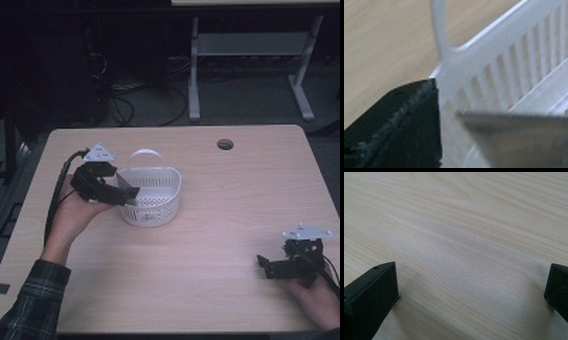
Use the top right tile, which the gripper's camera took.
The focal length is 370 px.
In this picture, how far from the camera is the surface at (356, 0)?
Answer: 333 millimetres or so.
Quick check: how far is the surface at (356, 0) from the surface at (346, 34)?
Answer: 36 millimetres or so.
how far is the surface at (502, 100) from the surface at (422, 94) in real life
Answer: It's about 112 millimetres.
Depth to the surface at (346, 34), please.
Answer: Around 315 millimetres.
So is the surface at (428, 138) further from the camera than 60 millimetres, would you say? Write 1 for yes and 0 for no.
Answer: 1
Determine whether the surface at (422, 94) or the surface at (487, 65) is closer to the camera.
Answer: Looks like the surface at (422, 94).
